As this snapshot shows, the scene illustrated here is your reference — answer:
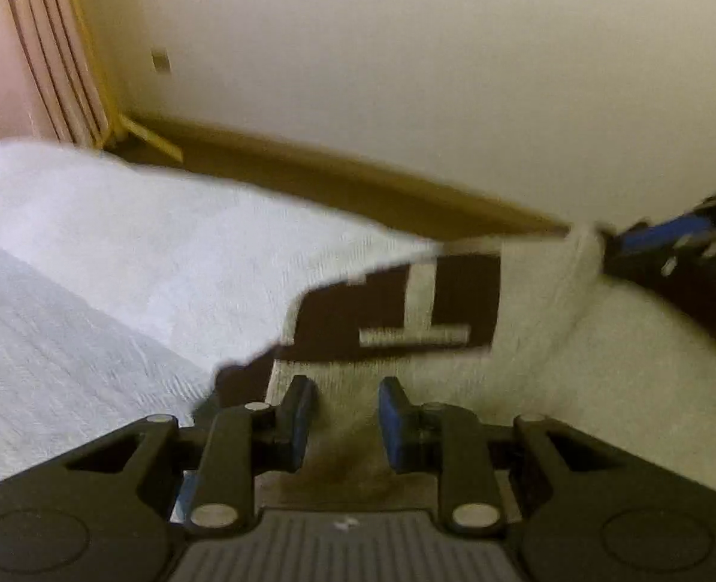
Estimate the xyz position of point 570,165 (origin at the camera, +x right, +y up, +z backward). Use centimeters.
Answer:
(68.4, 40.5, -128.9)

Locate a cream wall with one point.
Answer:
(418,50)

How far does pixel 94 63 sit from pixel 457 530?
6.560 feet

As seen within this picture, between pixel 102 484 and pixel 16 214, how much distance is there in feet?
2.25

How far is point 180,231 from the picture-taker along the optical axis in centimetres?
48.2

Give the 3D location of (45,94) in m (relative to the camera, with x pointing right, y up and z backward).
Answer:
(-1.184, 0.751, -1.273)

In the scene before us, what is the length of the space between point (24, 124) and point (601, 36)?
193.8 centimetres

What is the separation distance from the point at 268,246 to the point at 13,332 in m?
0.32

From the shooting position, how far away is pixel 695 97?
0.89 metres

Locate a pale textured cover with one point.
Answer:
[88,260]

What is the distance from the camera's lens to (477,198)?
5.042ft

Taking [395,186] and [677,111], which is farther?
[395,186]

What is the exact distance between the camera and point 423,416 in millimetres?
107

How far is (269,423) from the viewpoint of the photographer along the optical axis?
4.14 inches

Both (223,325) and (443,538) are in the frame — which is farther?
(223,325)

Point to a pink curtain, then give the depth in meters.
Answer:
(29,20), 1.050 meters

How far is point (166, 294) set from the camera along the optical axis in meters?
0.42

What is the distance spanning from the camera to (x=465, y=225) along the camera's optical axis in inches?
59.20

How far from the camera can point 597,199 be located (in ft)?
4.31

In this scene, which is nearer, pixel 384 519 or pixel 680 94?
pixel 384 519
